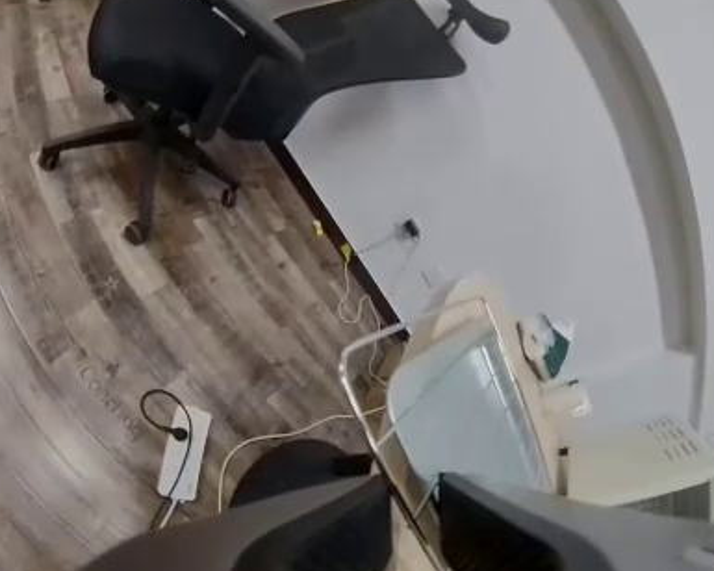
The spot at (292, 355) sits 39.1 in from the camera.
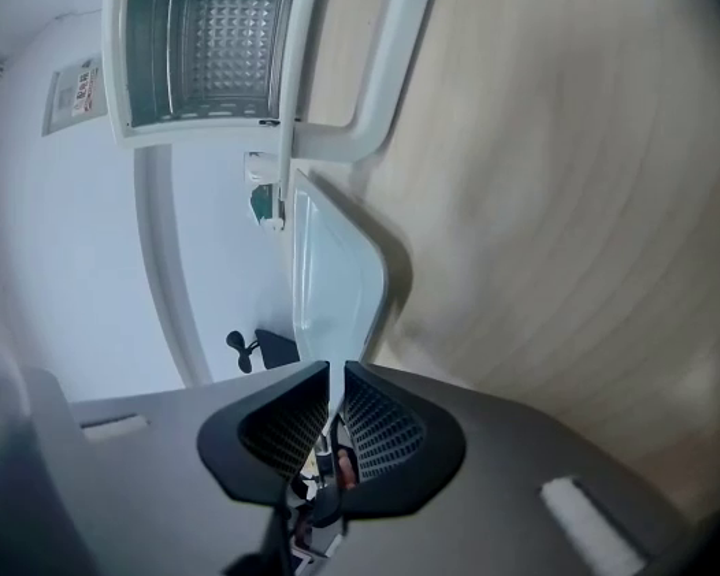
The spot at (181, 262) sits 37.0 in from the camera.
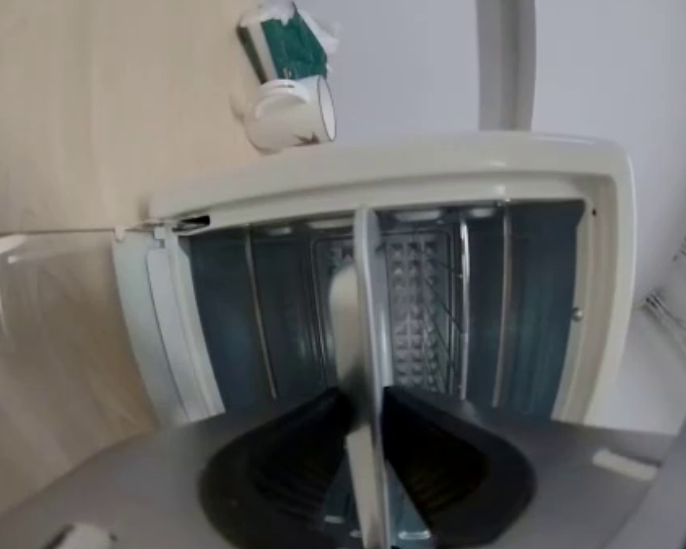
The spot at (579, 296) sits 3.6 in from the camera.
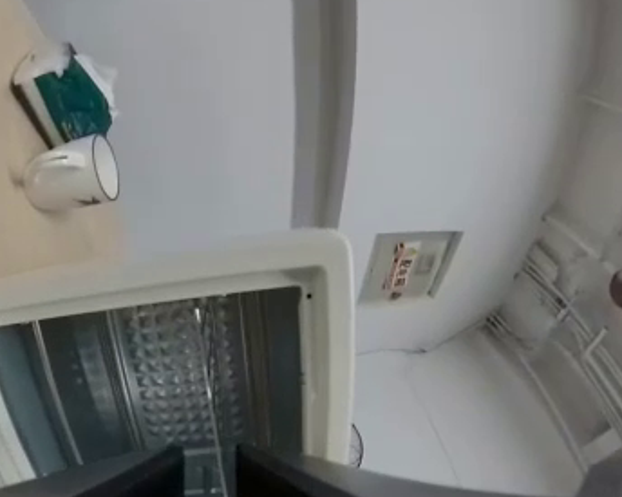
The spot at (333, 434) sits 5.8 in from the camera.
